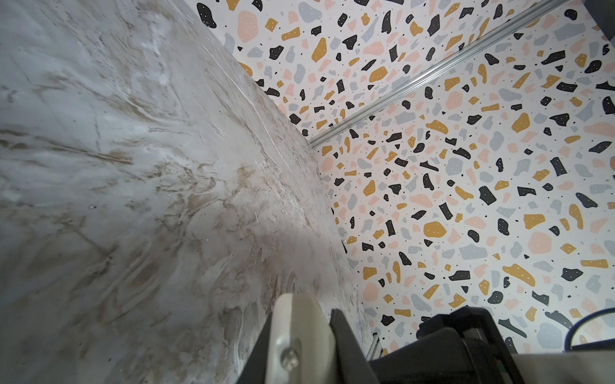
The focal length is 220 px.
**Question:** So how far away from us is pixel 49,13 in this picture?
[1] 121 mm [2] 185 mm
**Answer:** [2]

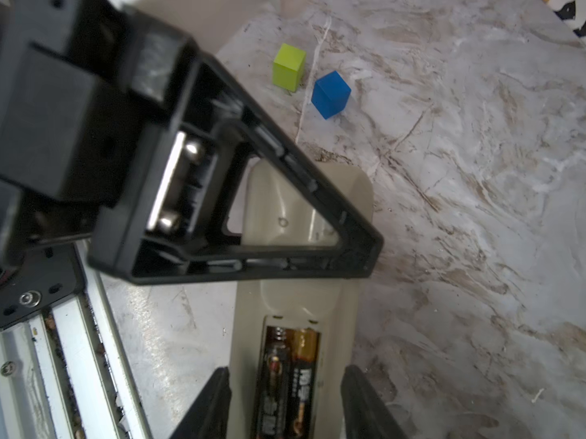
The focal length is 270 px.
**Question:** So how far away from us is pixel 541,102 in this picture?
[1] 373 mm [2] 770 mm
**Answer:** [1]

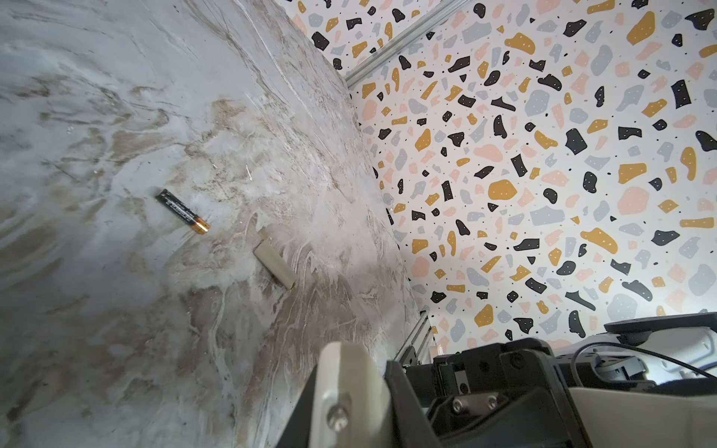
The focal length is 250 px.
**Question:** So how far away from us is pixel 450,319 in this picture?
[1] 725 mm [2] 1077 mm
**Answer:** [1]

